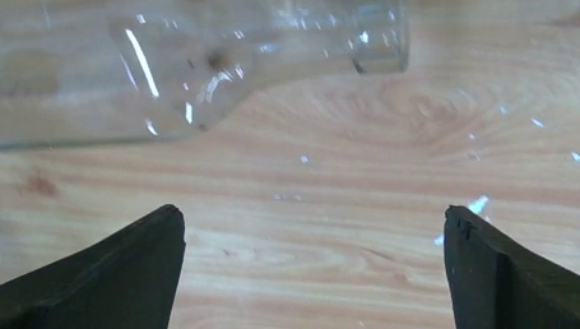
Operator: How far is the spot at pixel (63, 180) from me, looking through this camera? Answer in meters. Format: JSON
Robot: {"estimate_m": 0.284}
Operator: At what distance from the camera does the spot at pixel (254, 168) appear? Answer in meters. Format: JSON
Robot: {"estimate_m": 0.248}
Operator: Is the distance from the camera to the spot at pixel (576, 103) greater than the distance to the spot at pixel (5, 70)? Format: JSON
Robot: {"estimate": false}
Operator: closest to cam between the spot at pixel (279, 208) and the spot at pixel (134, 307)? Format: JSON
Robot: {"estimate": "spot at pixel (134, 307)"}
Operator: For this image, determine the depth of the spot at pixel (300, 160). Answer in meters. Format: JSON
Robot: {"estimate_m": 0.239}
Operator: Can you measure the spot at pixel (279, 208) to the spot at pixel (576, 103)? Answer in meters. Format: JSON
Robot: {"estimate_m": 0.134}
Operator: Estimate how far the spot at pixel (5, 70) lies from the spot at pixel (134, 307) in the physical scene. Answer in meters. Format: JSON
Robot: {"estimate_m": 0.182}
Operator: How far is the spot at pixel (300, 160) to the spot at pixel (63, 180)? Answer in meters. Format: JSON
Robot: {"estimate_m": 0.126}
